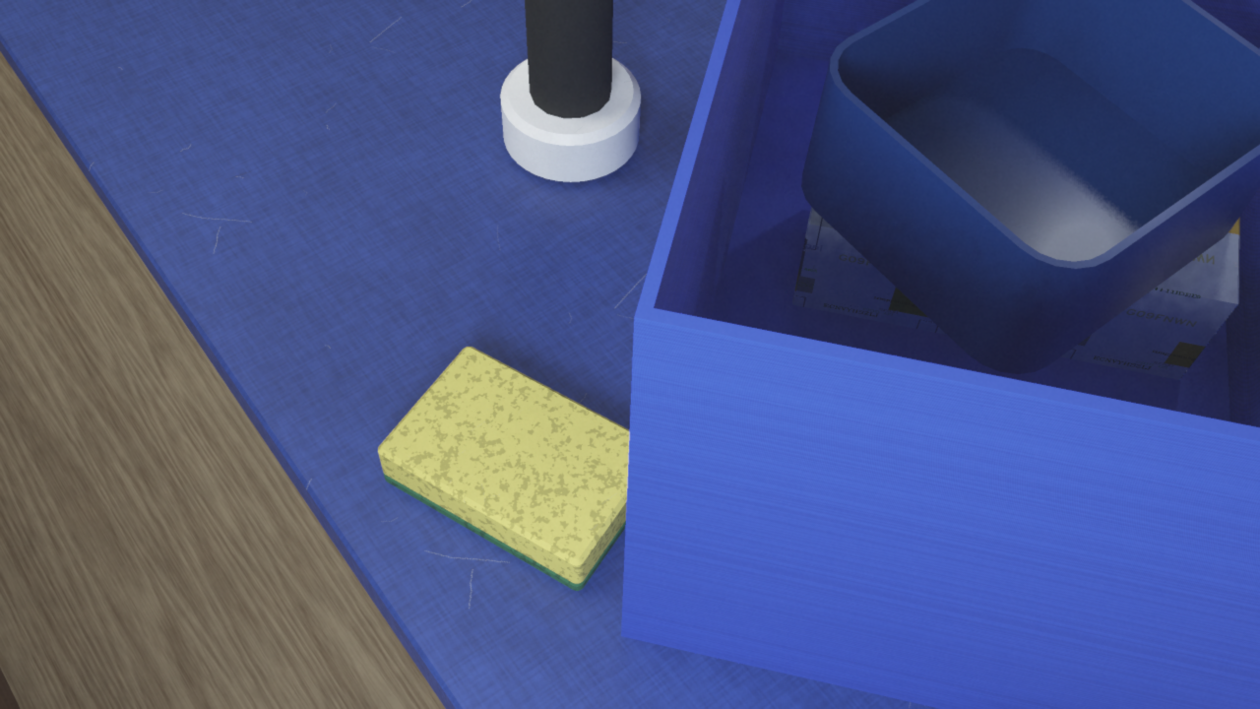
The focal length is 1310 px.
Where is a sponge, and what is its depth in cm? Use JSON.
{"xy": [515, 466], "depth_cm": 57.2}
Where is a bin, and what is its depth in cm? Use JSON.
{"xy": [1037, 155], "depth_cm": 60.5}
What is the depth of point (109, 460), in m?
1.682
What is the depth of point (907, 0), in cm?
71.9
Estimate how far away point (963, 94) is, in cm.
62.5
